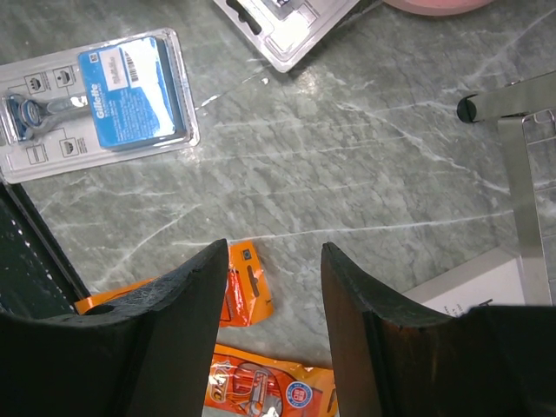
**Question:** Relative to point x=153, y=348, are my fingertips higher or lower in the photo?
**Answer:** Higher

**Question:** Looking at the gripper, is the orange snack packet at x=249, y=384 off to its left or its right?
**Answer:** Left!

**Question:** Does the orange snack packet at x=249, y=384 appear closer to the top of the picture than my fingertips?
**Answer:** No

